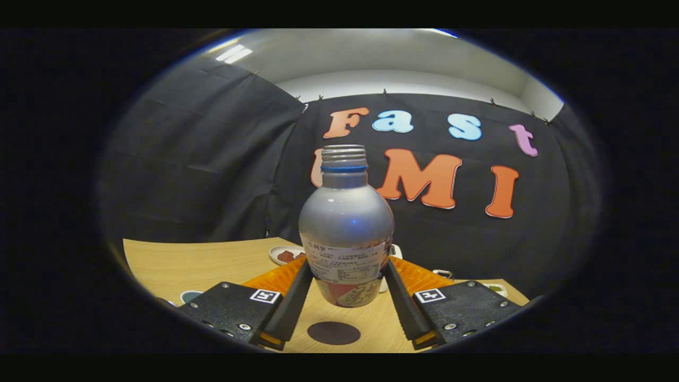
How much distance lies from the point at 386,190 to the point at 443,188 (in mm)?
272

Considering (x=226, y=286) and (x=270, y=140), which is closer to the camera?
(x=226, y=286)

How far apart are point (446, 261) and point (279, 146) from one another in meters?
1.239

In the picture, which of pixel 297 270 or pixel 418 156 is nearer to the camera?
pixel 297 270

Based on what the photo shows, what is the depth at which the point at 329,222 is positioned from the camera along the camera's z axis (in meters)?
0.095

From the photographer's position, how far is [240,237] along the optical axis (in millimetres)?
880

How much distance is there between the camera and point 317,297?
0.397m

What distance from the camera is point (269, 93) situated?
2.831 feet

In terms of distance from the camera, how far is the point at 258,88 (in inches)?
30.50

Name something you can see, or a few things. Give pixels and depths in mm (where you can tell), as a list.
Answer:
- wooden table [180,265]
- dark round coaster [334,332]
- small dish [496,288]
- silver bottle [346,228]: 93 mm

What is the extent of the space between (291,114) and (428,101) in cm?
93.3

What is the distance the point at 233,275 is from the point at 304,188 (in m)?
0.780

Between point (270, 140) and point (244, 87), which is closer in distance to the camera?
point (244, 87)

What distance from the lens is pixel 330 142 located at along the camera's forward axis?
3.337 ft

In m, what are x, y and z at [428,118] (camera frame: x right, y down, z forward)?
(0.439, -0.482, 0.753)

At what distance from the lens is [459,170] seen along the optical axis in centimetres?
66.3

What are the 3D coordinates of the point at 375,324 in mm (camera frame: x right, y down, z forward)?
(71, 337, 293)

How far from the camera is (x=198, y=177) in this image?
61.9 centimetres
